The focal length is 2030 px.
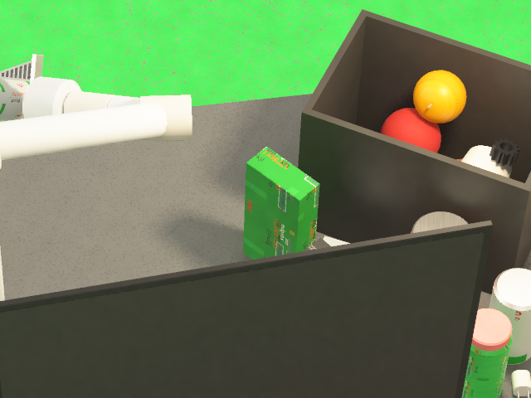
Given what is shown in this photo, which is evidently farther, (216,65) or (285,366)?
(216,65)

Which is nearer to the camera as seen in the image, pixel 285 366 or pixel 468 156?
pixel 285 366

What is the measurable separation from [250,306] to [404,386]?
0.922 feet

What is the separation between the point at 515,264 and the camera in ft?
8.404

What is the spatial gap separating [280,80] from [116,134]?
1487 mm

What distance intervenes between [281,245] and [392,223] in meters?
0.148

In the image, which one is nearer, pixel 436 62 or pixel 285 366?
pixel 285 366

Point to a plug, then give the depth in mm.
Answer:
[521,383], 2504 mm

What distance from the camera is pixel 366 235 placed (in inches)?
103.97

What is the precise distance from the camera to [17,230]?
8.745 ft

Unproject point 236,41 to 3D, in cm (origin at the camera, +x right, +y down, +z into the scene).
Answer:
(-5.6, -29.7, 383.2)

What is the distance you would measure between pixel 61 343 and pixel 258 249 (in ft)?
1.737

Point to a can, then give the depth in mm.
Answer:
(516, 309), 2458 mm

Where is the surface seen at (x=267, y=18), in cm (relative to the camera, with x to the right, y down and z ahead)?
(0.4, -34.5, 387.4)

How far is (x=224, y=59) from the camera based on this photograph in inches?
149.71

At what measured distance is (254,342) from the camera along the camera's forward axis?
7.280ft

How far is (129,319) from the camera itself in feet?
7.000

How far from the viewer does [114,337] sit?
2.151 metres

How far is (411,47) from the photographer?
2.634m
